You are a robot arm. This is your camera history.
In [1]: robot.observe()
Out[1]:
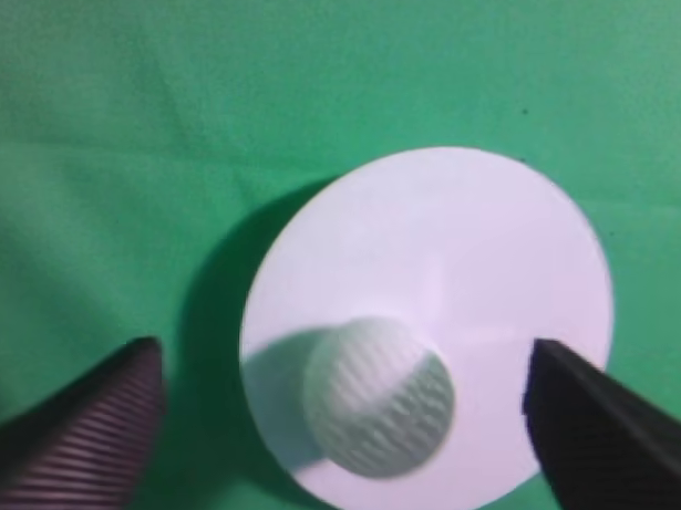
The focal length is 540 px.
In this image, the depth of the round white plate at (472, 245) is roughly 170 millimetres.
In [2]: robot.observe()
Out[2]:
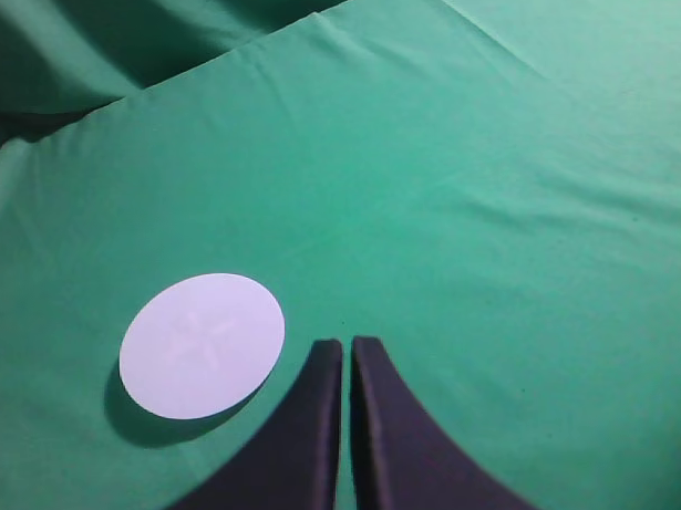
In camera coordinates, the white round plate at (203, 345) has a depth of 393 millimetres.
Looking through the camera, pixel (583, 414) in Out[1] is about 96 millimetres away.
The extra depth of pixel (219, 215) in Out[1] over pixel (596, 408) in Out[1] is 84 millimetres.
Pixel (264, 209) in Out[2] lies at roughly 478 millimetres from the camera.
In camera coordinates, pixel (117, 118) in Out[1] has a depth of 173 millimetres.
